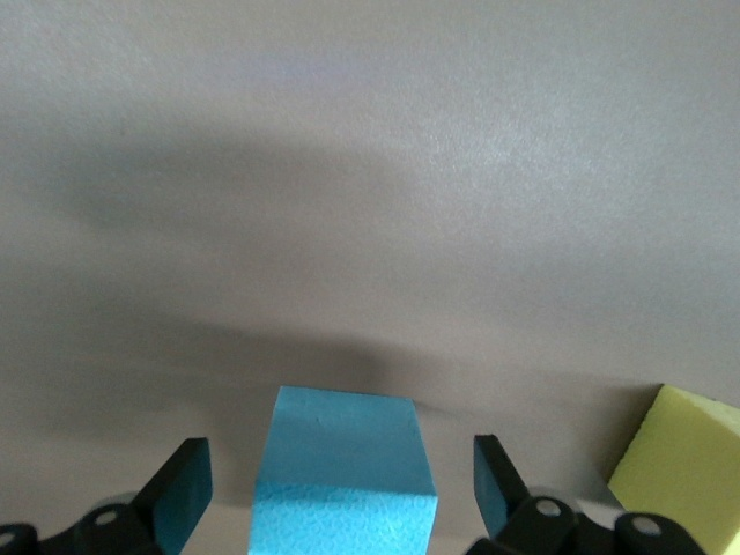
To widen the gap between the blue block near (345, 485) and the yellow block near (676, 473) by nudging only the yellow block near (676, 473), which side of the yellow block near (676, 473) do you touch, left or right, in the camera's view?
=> left
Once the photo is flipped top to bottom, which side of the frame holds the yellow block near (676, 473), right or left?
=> right
